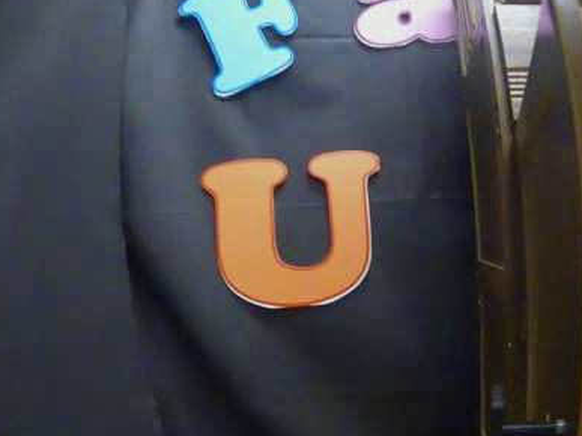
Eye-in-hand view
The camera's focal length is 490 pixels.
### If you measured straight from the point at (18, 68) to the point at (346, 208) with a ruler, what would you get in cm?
~61.8 centimetres

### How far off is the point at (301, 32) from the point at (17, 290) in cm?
They're about 70.6 centimetres apart.

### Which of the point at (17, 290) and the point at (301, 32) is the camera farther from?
The point at (301, 32) is farther.

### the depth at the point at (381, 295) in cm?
Looks like 79.1 centimetres.

